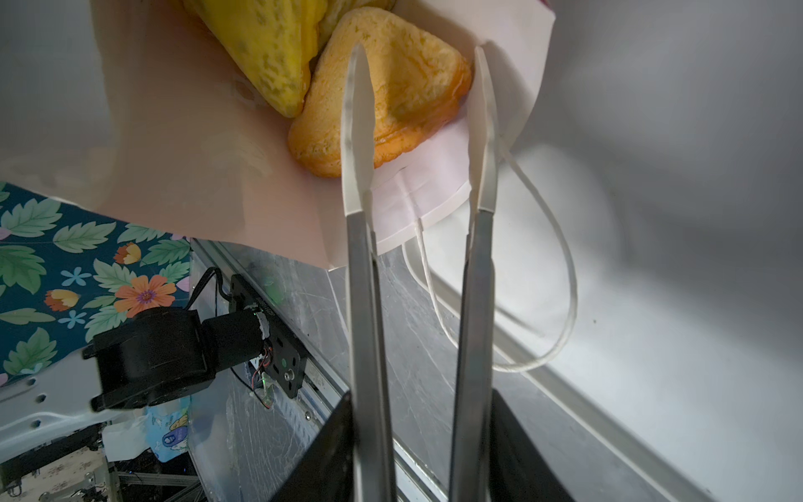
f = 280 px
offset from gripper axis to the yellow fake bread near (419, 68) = 0.2 cm right, 9.7 cm up.
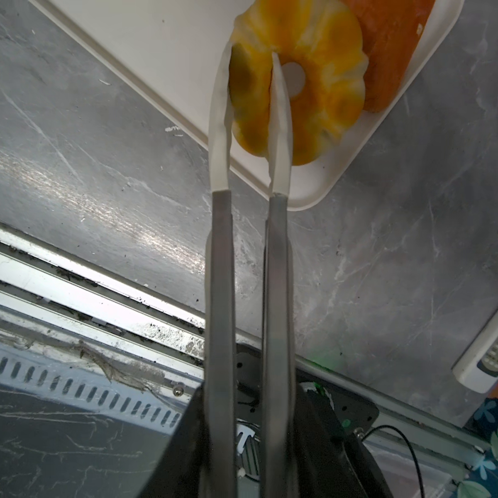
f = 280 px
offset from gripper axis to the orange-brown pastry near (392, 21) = 9.7 cm right, 12.5 cm up.
